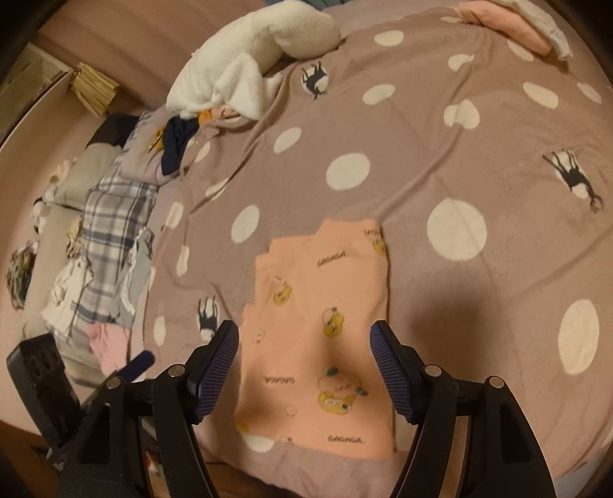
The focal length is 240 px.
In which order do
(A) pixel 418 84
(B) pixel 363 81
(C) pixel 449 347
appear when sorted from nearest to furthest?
(C) pixel 449 347
(A) pixel 418 84
(B) pixel 363 81

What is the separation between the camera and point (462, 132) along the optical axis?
21.1 cm

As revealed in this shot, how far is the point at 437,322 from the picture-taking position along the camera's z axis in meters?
0.177

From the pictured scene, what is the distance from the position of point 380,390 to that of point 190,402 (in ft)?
0.468

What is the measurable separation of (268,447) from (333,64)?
2.094 ft

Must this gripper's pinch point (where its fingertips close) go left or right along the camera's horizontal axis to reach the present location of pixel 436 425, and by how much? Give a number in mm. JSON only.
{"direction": "right", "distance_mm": 36}

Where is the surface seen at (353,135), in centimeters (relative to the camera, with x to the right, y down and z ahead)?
(7.1, -19.2, 31.2)

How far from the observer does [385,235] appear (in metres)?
0.232

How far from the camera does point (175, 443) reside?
4.3cm

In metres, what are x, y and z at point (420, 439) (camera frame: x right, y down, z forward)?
(0.031, 0.048, 0.046)

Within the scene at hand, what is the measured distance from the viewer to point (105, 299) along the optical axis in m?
0.549

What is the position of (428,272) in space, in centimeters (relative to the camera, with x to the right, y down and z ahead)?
(11.2, 0.8, 19.7)

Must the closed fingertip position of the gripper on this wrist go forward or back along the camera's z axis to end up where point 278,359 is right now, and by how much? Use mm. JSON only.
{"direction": "forward", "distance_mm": 68}

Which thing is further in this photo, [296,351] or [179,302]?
[179,302]

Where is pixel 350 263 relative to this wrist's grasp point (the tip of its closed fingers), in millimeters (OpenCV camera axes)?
(37, -36, 71)

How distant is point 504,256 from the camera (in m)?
0.158

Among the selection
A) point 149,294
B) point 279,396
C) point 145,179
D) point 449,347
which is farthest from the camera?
point 145,179

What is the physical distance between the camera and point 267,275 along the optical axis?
0.897 feet

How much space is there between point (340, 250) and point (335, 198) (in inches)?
4.02

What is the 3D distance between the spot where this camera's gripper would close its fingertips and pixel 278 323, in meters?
0.088

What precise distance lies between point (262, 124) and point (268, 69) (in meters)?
0.159

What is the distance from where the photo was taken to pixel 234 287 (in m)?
0.322

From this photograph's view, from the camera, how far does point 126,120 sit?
851mm

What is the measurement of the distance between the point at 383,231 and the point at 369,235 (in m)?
0.032

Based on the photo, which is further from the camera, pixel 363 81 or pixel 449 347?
pixel 363 81

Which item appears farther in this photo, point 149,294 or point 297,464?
point 149,294

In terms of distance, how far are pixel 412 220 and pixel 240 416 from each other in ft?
0.888
